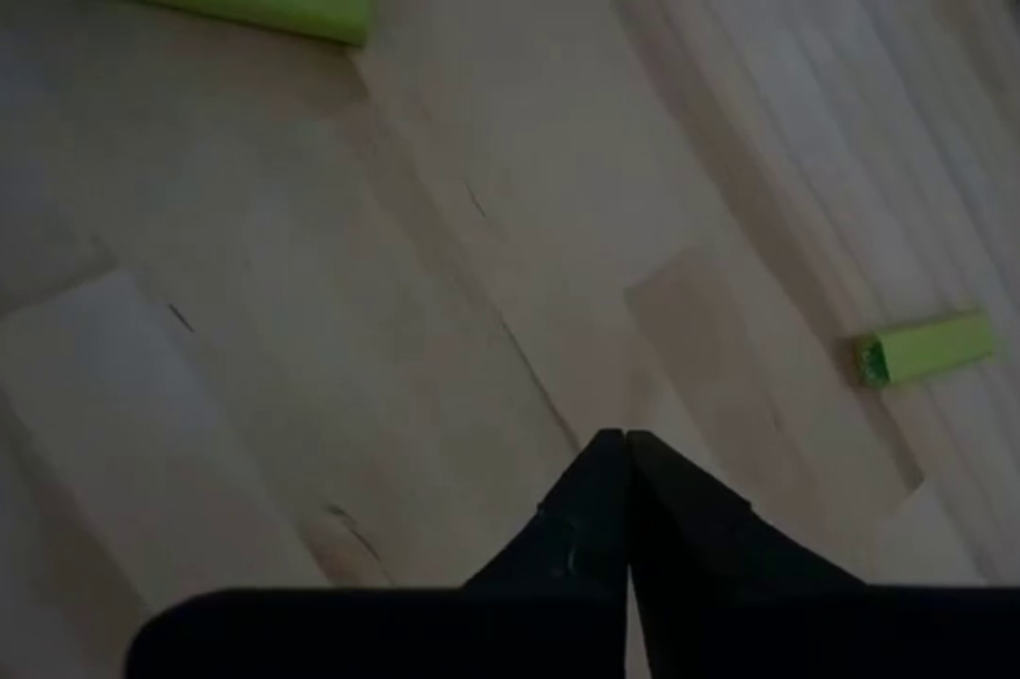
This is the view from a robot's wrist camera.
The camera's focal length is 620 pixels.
camera-to-green block seen at (910, 352) distance (inches): 11
